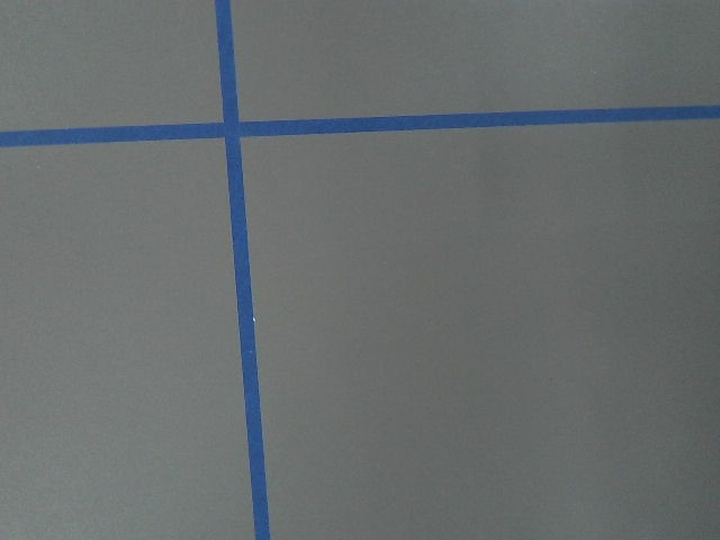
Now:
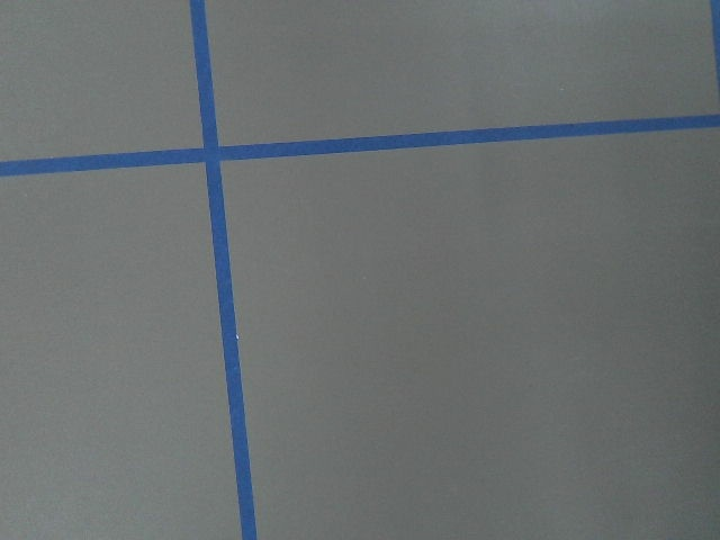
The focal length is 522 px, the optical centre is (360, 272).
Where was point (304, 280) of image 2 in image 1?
[324, 263]
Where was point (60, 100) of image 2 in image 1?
[75, 68]
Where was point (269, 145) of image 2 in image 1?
[291, 122]
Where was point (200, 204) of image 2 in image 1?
[219, 181]
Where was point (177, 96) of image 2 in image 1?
[197, 67]
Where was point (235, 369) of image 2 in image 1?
[251, 353]
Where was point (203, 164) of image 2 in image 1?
[222, 140]
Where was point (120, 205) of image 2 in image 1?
[136, 180]
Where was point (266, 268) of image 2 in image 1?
[285, 250]
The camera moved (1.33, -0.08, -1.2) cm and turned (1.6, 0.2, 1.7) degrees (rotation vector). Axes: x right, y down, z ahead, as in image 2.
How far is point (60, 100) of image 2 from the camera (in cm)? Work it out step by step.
Same point in image 1: (75, 68)
Lens distortion: small
With the camera's turn undone = (75, 68) rotated by (-1.6, -0.2, -1.7) degrees = (70, 93)
Shift in x = 70 − 60 = 10 px
Pixels from centre = 70 − 360 = -290 px
Depth = (focal length × move right − pixels from centre × move ahead) ÷ shift = (522 × 1.33 − (-290) × (-1.2)) ÷ 10 = (694.26 − 348) ÷ 10 = 346.26 ÷ 10 = 34.6 cm
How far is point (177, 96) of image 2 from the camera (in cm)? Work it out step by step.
Same point in image 1: (197, 67)
Lens distortion: small
With the camera's turn undone = (197, 67) rotated by (-1.6, -0.2, -1.7) degrees = (191, 88)
Shift in x = 191 − 177 = 14 px
Pixels from centre = 191 − 360 = -169 px
Depth = (focal length × move right − pixels from centre × move ahead) ÷ shift = (522 × 1.33 − (-169) × (-1.2)) ÷ 14 = (694.26 − 202.8) ÷ 14 = 491.46 ÷ 14 = 35.1 cm
